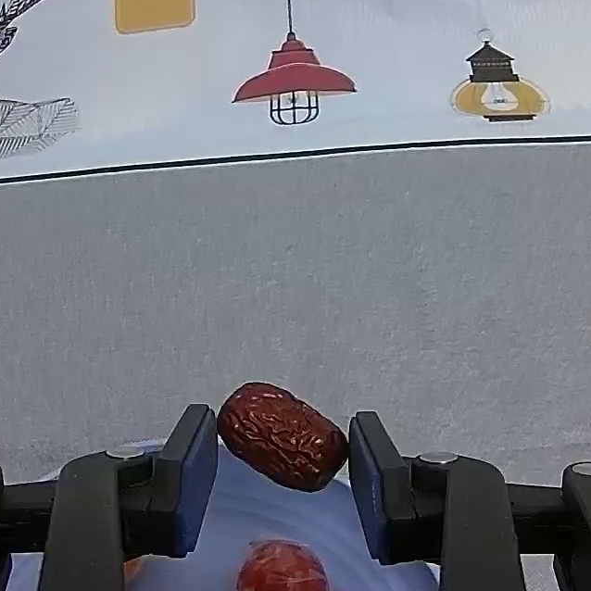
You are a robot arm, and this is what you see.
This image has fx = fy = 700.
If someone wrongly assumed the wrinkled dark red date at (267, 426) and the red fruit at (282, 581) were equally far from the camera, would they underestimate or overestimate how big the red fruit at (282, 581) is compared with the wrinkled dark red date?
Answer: Underestimate
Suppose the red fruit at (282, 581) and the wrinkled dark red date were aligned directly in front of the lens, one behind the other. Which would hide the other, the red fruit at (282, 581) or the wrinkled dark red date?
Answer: The wrinkled dark red date
